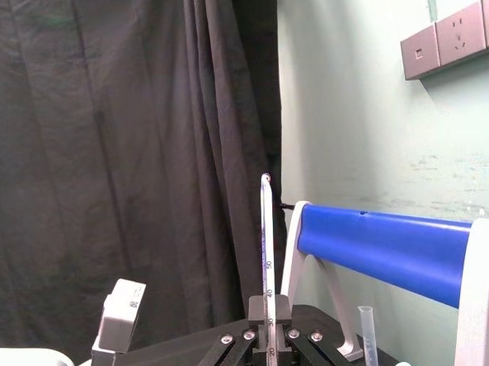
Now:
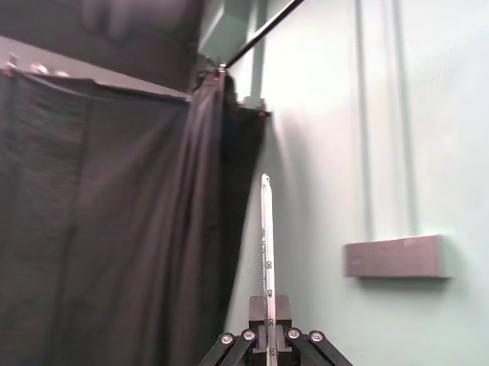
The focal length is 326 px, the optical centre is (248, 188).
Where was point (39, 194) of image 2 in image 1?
[53, 87]
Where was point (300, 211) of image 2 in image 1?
[337, 30]
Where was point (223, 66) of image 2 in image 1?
out of view
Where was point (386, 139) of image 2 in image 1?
out of view
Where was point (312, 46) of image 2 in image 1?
out of view
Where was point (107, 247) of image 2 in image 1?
[139, 126]
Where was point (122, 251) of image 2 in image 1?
[155, 126]
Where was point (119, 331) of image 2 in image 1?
[175, 202]
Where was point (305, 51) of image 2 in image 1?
out of view
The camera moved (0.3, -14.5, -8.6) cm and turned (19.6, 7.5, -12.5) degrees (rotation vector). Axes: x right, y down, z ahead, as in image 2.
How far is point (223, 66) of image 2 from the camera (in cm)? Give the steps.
In image 1: out of view, so can't triangulate
Estimated depth ≈ 121.9 cm
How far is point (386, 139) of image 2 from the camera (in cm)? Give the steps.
In image 1: out of view, so can't triangulate
Estimated depth ≈ 86.3 cm
